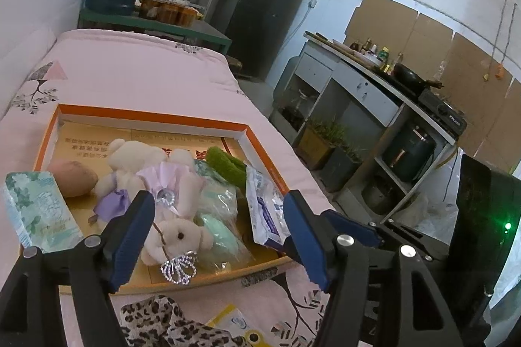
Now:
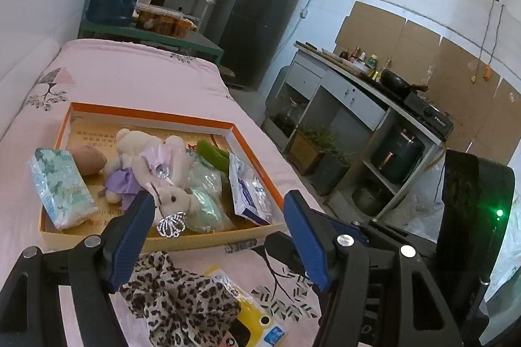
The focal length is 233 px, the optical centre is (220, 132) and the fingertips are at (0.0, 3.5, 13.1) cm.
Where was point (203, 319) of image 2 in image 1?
out of view
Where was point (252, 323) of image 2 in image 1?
out of view
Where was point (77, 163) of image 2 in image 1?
[60, 186]
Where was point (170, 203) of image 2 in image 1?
[176, 241]
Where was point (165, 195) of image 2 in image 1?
[170, 232]
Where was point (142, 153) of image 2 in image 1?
[140, 172]
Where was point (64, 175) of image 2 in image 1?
[42, 207]
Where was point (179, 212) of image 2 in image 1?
[188, 252]
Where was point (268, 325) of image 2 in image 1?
out of view
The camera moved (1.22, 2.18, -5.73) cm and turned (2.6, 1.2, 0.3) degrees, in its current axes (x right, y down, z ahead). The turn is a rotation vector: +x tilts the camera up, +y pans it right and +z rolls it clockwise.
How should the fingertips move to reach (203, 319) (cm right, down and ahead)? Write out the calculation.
In image 1: out of view, so can't triangulate
Estimated depth ≈ 14.0 cm
Right of the camera ≈ -1.4 cm
Down from the camera ≈ 14.8 cm
Offset = (right, down, depth) - fingertips = (-1.4, 14.8, 14.0) - (0.0, 3.5, 13.1) = (-1.4, 11.3, 0.9) cm
Would the fingertips close on that exact spot? no
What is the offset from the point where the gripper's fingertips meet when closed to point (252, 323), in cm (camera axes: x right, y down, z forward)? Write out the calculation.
In image 1: out of view, so can't triangulate
Estimated depth ≈ 16.2 cm
Right of the camera ≈ 3.0 cm
Down from the camera ≈ 17.8 cm
Offset = (right, down, depth) - fingertips = (3.0, 17.8, 16.2) - (0.0, 3.5, 13.1) = (3.0, 14.3, 3.1) cm
Would the fingertips close on that exact spot? no
